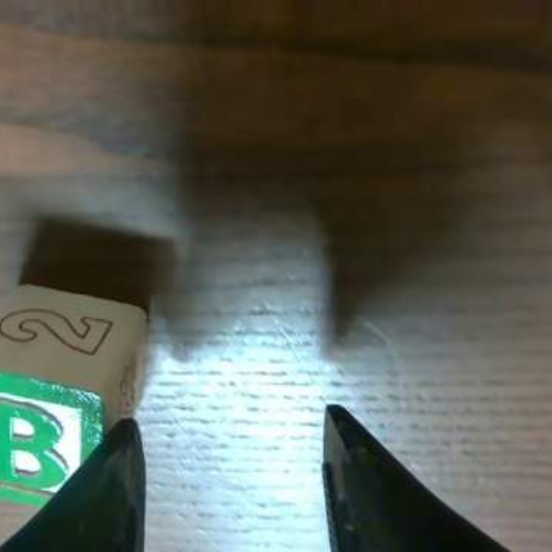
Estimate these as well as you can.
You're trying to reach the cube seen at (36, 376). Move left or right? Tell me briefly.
Hmm, left.
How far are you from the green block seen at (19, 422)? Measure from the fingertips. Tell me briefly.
I estimate 3.7cm.
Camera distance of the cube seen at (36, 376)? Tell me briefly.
The cube seen at (36, 376) sits about 8.5cm away.
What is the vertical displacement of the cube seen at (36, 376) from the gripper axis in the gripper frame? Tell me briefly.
Estimate: 2.0cm up.
